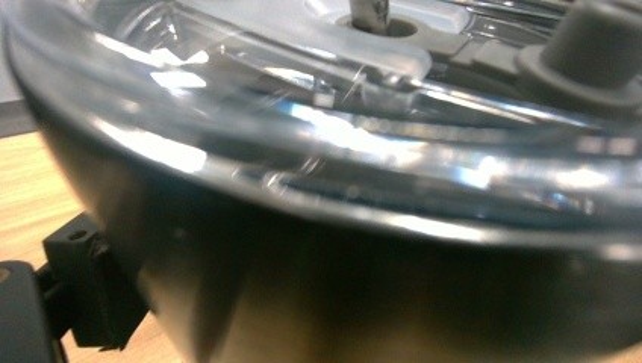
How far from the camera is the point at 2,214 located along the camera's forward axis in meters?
0.318

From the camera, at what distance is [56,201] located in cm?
33.6

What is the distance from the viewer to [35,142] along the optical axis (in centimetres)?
40.1
